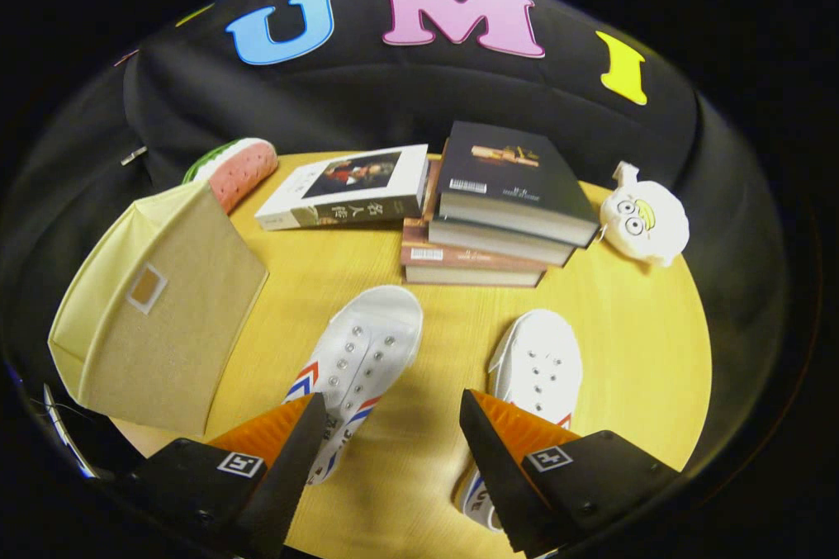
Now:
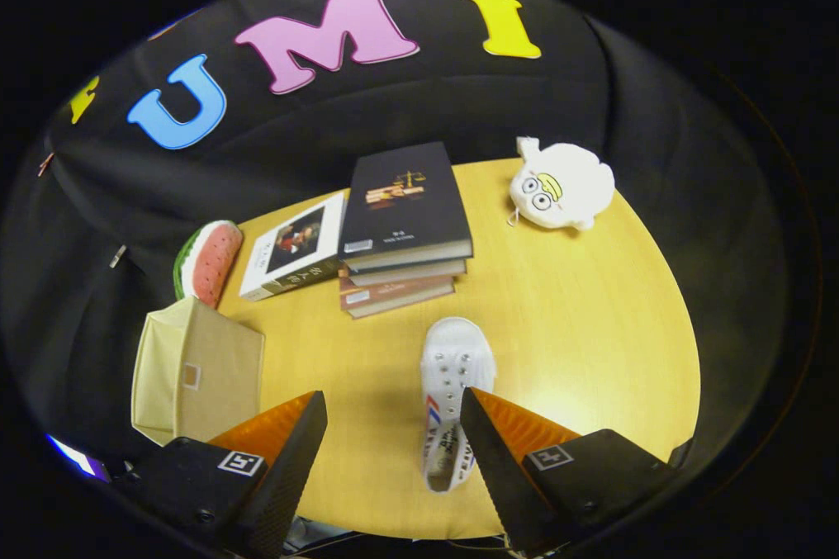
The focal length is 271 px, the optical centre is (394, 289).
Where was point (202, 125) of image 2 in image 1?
[295, 48]
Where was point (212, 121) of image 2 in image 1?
[307, 47]
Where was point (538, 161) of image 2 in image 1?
[635, 188]
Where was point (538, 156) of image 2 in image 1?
[635, 185]
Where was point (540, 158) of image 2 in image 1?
[637, 187]
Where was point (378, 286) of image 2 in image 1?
[458, 249]
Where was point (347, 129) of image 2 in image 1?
[444, 95]
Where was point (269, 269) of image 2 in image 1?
[308, 195]
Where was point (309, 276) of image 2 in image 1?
[361, 214]
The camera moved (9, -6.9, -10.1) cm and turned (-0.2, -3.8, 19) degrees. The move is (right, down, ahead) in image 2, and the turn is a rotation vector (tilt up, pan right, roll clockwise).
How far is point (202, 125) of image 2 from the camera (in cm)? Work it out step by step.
In image 1: (295, 48)
Lens distortion: too large to triangulate
Depth ≈ 45.1 cm
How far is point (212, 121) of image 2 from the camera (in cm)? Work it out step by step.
In image 1: (307, 47)
Lens distortion: too large to triangulate
Depth ≈ 45.4 cm
